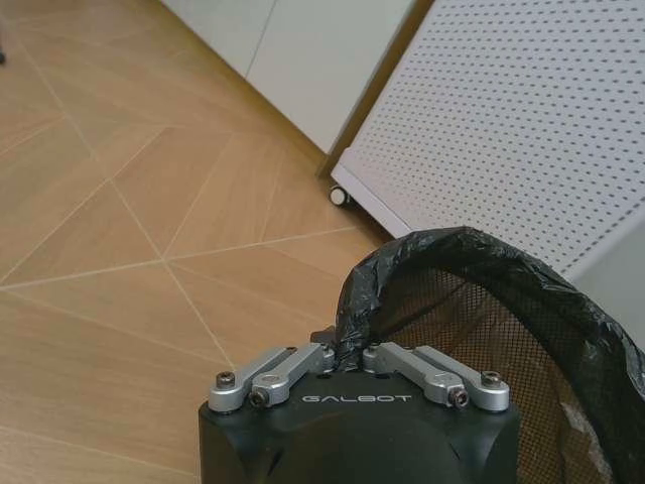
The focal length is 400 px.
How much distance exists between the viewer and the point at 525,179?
2.407 ft

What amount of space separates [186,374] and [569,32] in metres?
0.80

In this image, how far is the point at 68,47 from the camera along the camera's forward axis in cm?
97.5

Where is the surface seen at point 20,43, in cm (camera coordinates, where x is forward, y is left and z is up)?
(88.3, 68.5, 45.7)

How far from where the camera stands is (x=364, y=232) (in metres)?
1.00

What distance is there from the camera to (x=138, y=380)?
0.45 meters

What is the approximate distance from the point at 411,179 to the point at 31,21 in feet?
3.37

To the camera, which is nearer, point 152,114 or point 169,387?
point 169,387

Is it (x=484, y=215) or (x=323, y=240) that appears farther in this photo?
(x=323, y=240)

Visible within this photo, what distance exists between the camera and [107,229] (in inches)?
23.55

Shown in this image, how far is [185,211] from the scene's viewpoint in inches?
28.42

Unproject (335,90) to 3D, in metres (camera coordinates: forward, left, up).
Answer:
(1.010, -0.025, 0.400)

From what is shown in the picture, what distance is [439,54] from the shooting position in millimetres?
800

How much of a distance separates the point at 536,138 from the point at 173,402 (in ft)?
2.36

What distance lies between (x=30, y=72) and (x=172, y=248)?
0.55 m

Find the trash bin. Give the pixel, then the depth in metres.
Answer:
(474, 301), 0.266 metres

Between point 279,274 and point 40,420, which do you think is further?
point 279,274

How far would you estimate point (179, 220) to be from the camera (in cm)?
69.3
